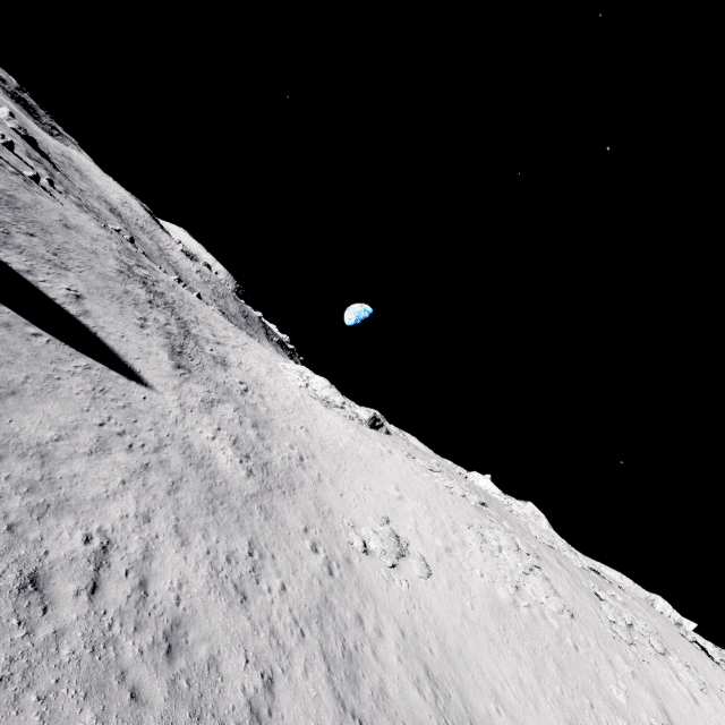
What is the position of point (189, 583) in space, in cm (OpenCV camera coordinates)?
(-451, 578, 946)

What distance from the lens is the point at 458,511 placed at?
29734mm

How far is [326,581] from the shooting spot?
14094 millimetres

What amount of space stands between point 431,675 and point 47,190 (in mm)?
45975

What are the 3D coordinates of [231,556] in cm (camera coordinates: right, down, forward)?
(-417, 619, 1155)

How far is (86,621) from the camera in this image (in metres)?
6.90

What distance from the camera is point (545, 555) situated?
30844mm

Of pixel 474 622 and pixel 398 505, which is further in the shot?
pixel 398 505

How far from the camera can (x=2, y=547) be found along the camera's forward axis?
22.8 feet

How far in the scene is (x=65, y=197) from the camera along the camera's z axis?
41906mm

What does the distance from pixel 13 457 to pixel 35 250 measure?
16.1m

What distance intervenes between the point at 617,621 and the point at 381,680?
81.9ft

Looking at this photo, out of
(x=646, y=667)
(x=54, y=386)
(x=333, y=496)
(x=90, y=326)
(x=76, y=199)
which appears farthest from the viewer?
(x=76, y=199)

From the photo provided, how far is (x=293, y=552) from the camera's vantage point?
1433cm

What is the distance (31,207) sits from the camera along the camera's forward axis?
23750 mm

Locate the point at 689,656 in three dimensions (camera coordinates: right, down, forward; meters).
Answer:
(26.13, 23.50, 28.98)

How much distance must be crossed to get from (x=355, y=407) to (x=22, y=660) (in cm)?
3476

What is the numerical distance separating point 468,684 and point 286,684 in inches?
369

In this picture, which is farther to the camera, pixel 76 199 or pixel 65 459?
pixel 76 199

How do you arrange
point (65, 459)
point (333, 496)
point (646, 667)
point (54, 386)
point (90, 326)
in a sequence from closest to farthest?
point (65, 459), point (54, 386), point (90, 326), point (333, 496), point (646, 667)

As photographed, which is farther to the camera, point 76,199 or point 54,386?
point 76,199

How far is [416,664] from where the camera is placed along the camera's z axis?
43.7 ft

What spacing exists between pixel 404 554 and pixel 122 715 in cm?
1588
